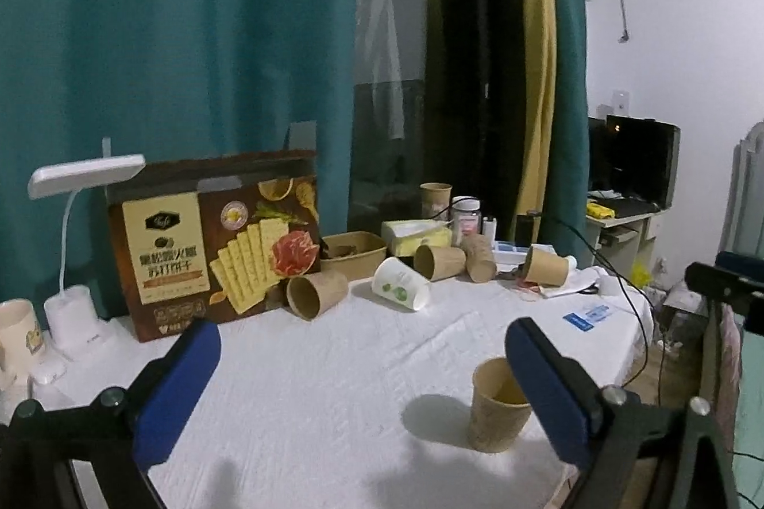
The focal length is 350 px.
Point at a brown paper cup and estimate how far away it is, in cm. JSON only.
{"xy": [312, 295], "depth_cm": 56.5}
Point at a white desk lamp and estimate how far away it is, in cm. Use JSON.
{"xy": [76, 329], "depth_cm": 38.1}
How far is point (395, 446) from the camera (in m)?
0.304
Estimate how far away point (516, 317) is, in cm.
52.8
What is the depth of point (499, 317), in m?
0.532
